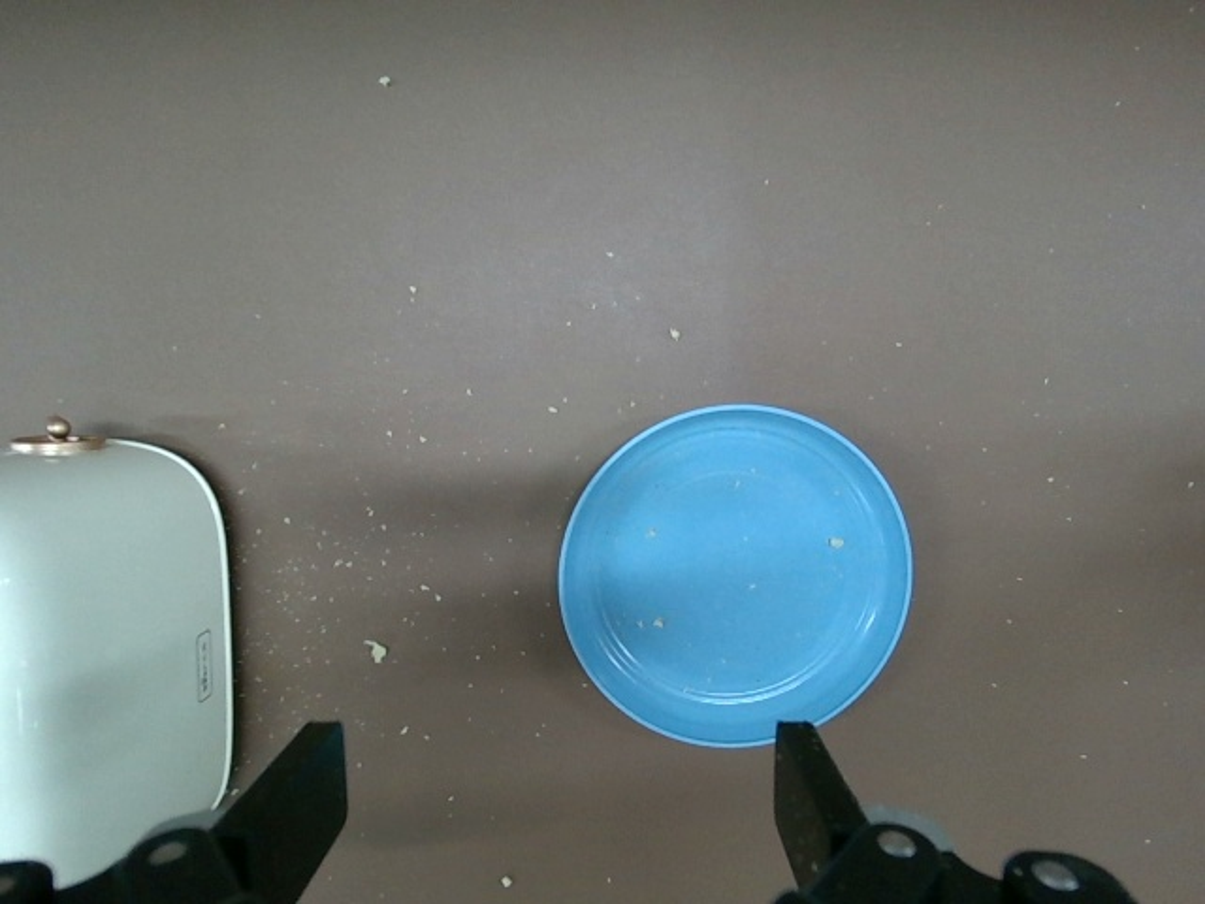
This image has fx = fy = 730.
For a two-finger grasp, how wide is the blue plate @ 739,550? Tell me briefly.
The true width of the blue plate @ 739,550 is 199 millimetres.
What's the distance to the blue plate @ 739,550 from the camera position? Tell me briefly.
The z-distance from the camera to the blue plate @ 739,550 is 425 millimetres.
